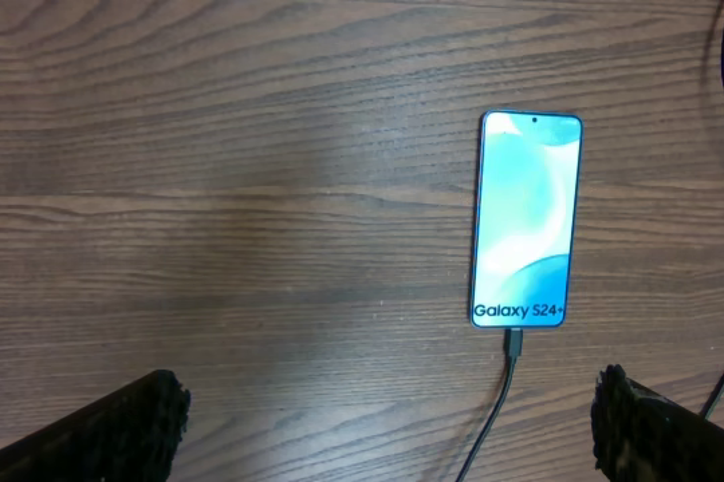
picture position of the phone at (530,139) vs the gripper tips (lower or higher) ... Higher
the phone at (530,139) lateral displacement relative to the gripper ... Right 0.095 meters
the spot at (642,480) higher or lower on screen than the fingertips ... Lower
